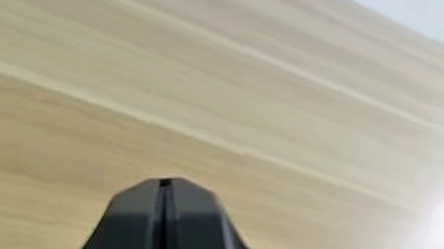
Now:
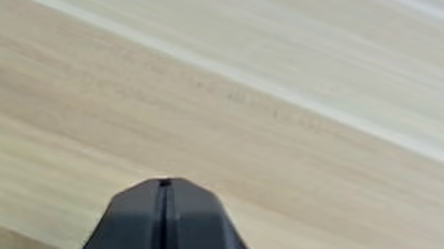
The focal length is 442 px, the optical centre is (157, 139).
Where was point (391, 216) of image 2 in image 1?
hidden
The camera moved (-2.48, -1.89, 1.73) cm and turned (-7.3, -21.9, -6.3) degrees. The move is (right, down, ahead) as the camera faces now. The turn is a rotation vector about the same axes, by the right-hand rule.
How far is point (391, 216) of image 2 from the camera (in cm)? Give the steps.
Match in image 1: hidden, so can't triangulate
Depth ~ 14.6 cm
